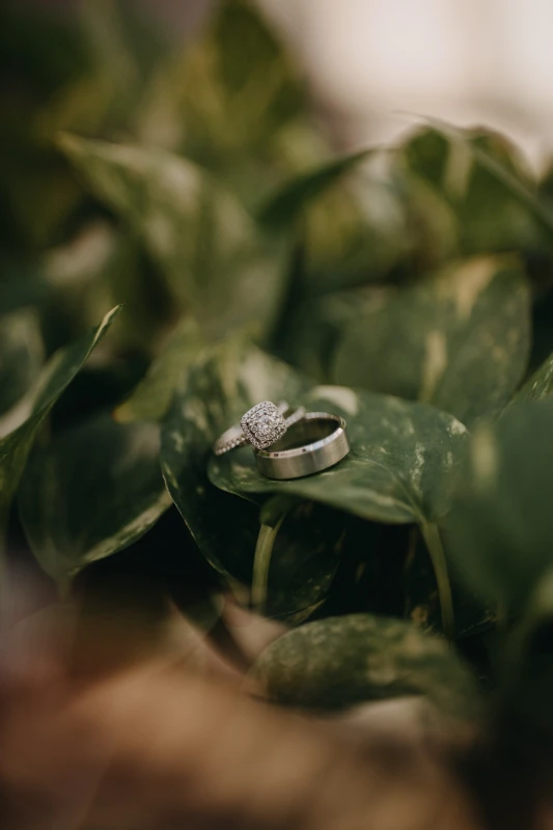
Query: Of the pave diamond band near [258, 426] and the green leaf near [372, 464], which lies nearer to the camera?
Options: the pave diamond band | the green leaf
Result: the green leaf
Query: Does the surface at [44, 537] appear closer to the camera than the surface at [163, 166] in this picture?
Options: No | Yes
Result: Yes
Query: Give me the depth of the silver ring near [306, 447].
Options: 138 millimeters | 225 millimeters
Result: 225 millimeters
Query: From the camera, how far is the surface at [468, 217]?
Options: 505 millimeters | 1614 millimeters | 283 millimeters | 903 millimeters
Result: 283 millimeters
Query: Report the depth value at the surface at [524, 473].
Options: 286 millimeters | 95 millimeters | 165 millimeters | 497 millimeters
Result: 165 millimeters
